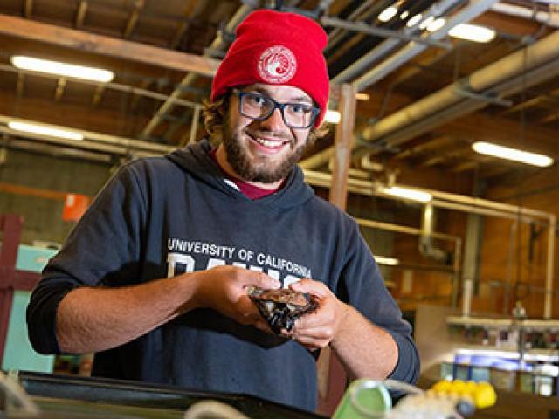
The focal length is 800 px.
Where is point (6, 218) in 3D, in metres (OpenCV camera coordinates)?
(-1.26, 0.04, 3.73)

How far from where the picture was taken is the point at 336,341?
45.9 inches

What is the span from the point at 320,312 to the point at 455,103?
18.4 feet

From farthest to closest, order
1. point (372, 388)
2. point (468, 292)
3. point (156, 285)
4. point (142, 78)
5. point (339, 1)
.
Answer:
point (468, 292) → point (142, 78) → point (339, 1) → point (156, 285) → point (372, 388)

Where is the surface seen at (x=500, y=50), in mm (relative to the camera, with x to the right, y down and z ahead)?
(1614, -1166, 5891)

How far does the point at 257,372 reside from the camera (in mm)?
1195

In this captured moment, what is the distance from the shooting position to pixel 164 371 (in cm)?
119

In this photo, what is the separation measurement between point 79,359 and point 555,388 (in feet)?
12.1

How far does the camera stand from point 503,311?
7785 mm

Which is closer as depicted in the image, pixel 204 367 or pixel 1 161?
pixel 204 367

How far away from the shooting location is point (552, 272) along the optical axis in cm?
817

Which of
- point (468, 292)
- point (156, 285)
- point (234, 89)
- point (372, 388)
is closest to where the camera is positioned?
point (372, 388)

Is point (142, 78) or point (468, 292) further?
point (468, 292)

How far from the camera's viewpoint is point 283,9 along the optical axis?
432 cm

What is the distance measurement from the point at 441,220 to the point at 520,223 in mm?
860

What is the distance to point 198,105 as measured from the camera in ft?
21.4

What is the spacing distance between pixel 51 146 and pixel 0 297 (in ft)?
17.4

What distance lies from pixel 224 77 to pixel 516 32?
4.51 meters

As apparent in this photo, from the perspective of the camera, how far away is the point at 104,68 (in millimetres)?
6574

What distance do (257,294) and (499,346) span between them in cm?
645

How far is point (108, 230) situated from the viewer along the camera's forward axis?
1.22 meters

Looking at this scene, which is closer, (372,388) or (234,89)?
(372,388)

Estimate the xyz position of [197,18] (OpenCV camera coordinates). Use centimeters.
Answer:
(-64, -150, 635)
